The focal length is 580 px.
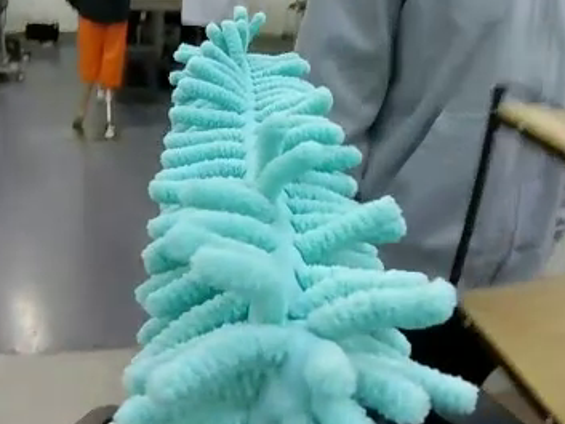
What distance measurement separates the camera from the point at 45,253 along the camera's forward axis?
238.0 cm

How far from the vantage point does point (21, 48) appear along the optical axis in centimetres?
532.4

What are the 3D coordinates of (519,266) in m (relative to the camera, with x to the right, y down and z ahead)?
(0.341, 0.082, 0.790)

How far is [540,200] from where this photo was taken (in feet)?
2.461

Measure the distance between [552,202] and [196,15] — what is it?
2.861 m

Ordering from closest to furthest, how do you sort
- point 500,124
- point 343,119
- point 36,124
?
1. point 500,124
2. point 343,119
3. point 36,124

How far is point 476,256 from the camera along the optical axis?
749 mm

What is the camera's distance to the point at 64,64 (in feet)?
17.316

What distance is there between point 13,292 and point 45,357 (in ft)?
1.500

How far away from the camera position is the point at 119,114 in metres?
4.055

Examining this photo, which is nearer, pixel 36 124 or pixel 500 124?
pixel 500 124

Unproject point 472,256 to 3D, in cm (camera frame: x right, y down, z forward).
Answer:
(25.4, 6.2, 74.7)

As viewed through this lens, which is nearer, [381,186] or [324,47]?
[324,47]

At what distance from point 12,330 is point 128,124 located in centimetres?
224.4

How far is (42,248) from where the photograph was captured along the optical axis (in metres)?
2.409

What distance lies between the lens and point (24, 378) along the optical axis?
5.519 ft

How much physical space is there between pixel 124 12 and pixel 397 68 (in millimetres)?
3086

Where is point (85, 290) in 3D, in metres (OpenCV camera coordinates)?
(-0.771, 0.319, 2.194)

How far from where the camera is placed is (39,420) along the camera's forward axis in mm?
1538

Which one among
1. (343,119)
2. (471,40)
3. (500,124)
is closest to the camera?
(500,124)

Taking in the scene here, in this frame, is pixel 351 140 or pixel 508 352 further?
pixel 351 140

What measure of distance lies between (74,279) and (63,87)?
112.31 inches

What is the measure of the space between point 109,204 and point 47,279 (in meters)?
0.723
